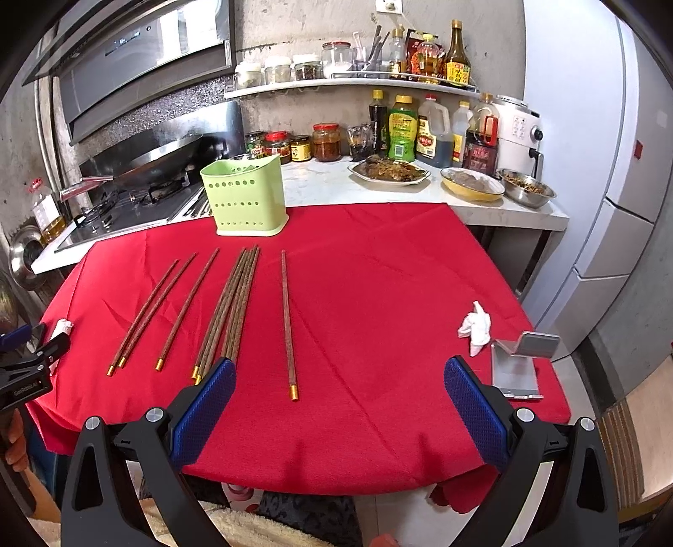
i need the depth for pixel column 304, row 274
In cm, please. It's about 38.0 centimeters away.
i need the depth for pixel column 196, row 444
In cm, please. It's about 6.6 centimeters away.
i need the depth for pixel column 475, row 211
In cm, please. It's about 56.4 centimeters away.
